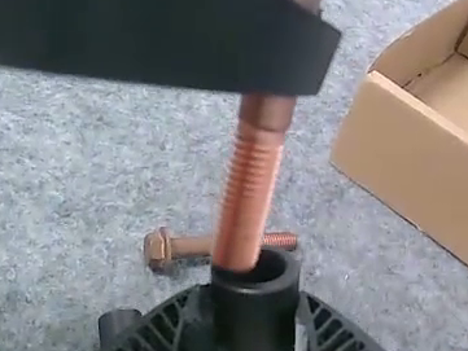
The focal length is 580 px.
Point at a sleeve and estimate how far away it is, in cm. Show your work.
Position in the image: (253, 343)
Edges: (215, 334), (294, 334)
Span in the image = 294 - 215 = 79 px
True span ≈ 1.7 cm
Depth = focal length * true span / span in the image = 580 * 1.7 / 79 = 12.5 cm
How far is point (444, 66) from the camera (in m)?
0.435
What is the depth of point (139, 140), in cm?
31.6
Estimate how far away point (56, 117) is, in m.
0.311
